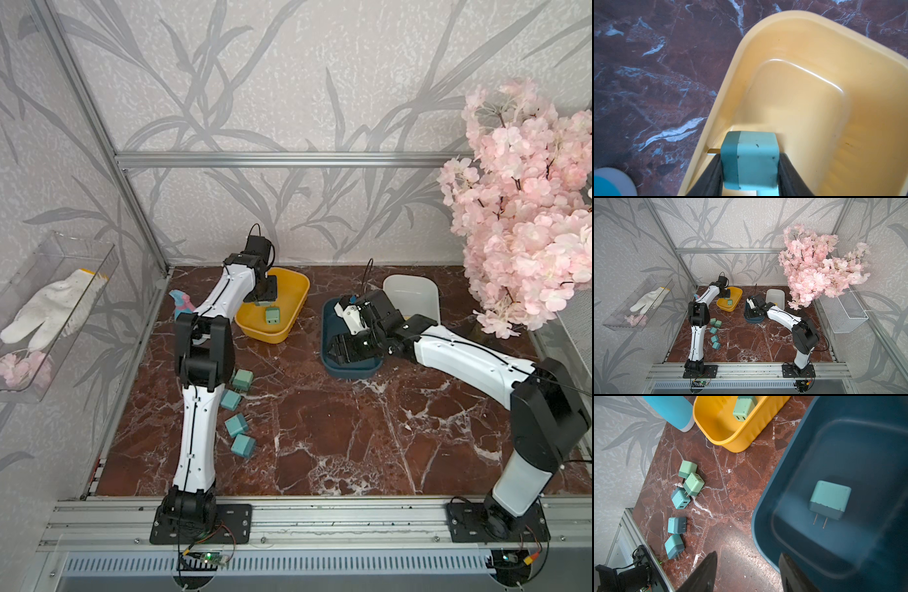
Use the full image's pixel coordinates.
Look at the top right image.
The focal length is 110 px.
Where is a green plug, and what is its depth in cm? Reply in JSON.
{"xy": [757, 159], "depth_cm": 8.2}
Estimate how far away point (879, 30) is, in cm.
14.8
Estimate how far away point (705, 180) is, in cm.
6.6
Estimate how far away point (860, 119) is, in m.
0.129
